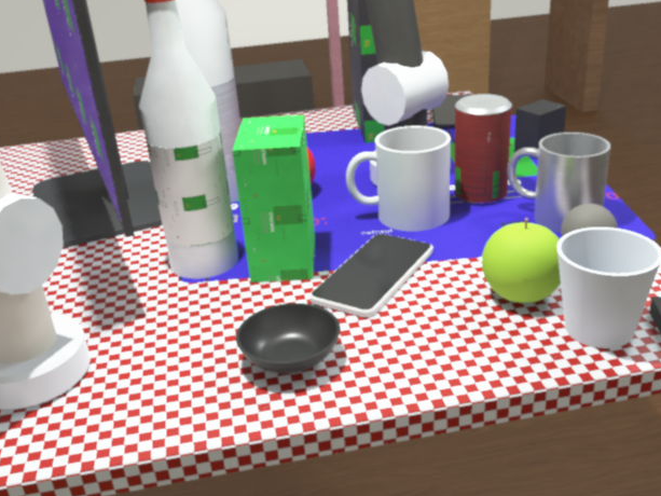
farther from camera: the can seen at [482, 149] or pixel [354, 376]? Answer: The can seen at [482, 149]
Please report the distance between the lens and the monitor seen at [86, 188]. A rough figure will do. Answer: 104 cm
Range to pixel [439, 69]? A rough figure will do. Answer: 94 cm
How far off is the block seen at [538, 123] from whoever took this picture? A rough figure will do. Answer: 102 cm
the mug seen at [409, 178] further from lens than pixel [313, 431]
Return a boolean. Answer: True
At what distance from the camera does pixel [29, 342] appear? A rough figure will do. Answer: 64 cm
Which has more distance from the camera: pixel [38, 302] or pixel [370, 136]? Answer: Pixel [370, 136]
